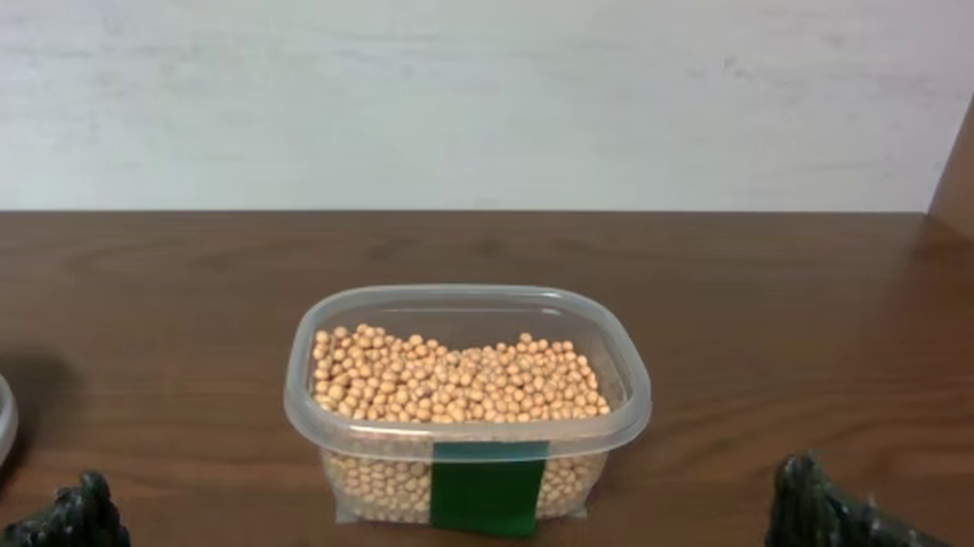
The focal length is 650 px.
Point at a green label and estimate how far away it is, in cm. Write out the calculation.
Position in the image: (484, 492)
Edges: (432, 489), (537, 489)
Apparent size = 537 − 432 = 105 px
Actual size ≈ 4.4 cm
Distance from the camera = focal length × actual size ÷ apparent size = 650 × 4.4 ÷ 105 = 27.2 cm
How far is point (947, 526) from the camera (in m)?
0.308
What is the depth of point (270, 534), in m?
0.295
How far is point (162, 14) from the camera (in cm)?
52.0
